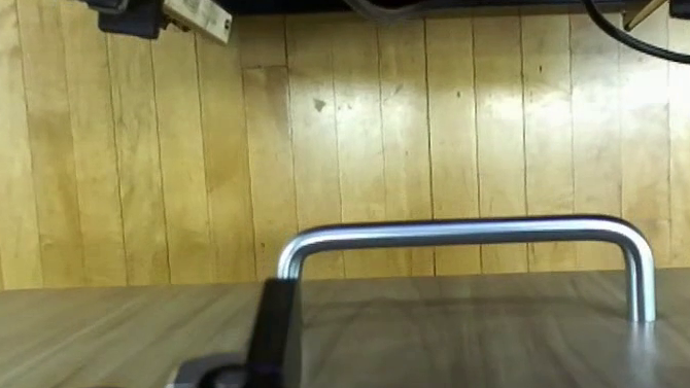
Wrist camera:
<question>What is the depth value of the surface at (262, 140)?</question>
<answer>1014mm</answer>
<question>Camera distance of the surface at (65, 186)?</question>
<answer>1041mm</answer>
<question>Depth estimate for the surface at (34, 186), please.</question>
<answer>1044mm</answer>
<question>What is the depth value of the surface at (221, 149)?</question>
<answer>1020mm</answer>
<question>distance the surface at (193, 159) and the surface at (221, 149)</question>
<answer>42mm</answer>
<question>What depth does the camera see the surface at (199, 165) at?</question>
<answer>1024mm</answer>
